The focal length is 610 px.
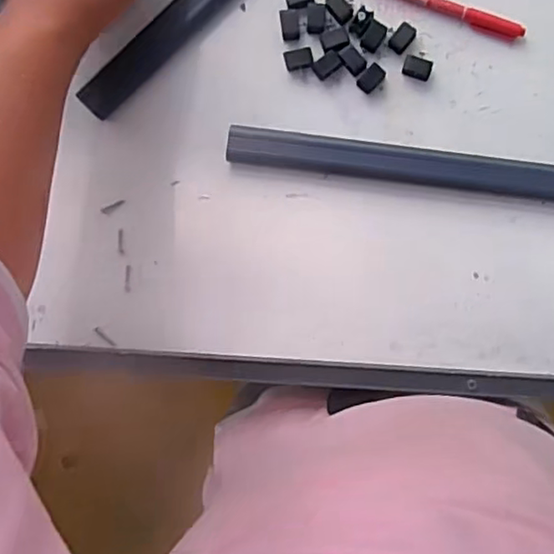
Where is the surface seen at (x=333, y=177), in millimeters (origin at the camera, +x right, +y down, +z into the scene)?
(45, -79, 476)

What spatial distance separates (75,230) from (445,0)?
339 millimetres

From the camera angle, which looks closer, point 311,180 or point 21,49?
point 21,49

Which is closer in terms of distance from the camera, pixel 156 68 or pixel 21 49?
pixel 21 49

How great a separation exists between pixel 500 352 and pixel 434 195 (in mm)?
132

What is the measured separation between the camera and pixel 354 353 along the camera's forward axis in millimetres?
493

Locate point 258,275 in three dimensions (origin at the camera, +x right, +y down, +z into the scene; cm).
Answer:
(-1.3, -0.3, 50.1)

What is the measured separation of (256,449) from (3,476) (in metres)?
0.228

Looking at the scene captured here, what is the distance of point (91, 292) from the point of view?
0.502 m

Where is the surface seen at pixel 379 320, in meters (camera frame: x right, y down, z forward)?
(0.082, 0.033, 0.486)

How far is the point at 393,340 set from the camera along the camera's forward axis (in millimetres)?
485

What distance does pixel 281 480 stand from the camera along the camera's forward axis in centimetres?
39.3

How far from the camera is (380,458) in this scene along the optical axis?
0.365m

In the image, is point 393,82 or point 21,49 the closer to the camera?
point 21,49

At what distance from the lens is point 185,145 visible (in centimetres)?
48.6

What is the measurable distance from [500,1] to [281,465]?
1.249 feet

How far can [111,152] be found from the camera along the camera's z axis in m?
0.490

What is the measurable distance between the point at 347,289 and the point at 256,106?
161 mm

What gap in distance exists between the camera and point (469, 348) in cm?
47.4

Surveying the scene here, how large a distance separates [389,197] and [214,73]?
16.8 centimetres

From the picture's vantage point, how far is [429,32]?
45.5 cm
